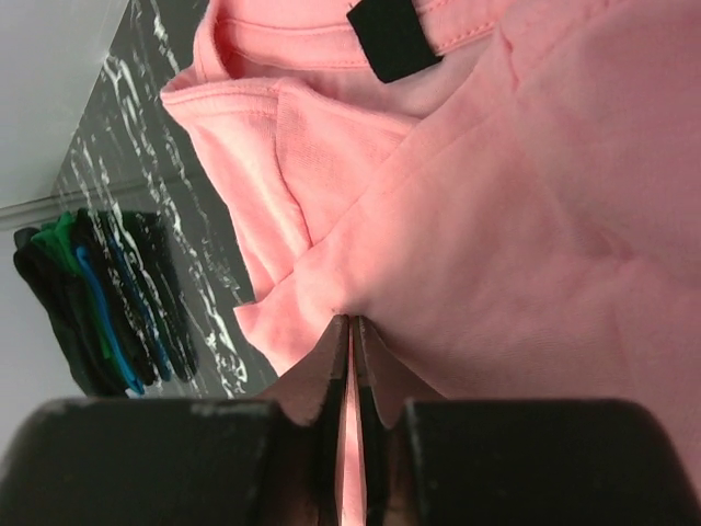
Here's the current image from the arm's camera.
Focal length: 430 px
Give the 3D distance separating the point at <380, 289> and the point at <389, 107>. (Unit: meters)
0.051 m
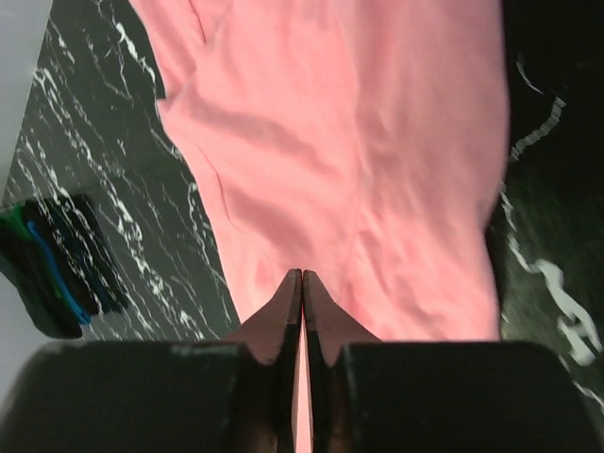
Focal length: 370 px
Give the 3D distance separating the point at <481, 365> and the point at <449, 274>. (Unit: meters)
0.163 m
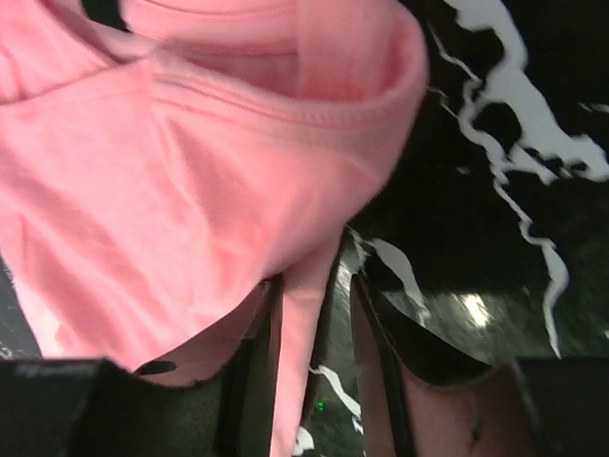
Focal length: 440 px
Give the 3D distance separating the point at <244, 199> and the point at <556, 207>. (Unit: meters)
0.087 m
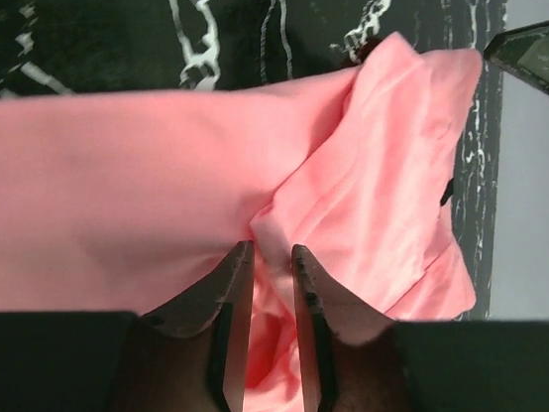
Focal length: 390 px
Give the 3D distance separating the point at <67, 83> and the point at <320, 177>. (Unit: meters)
0.107 m
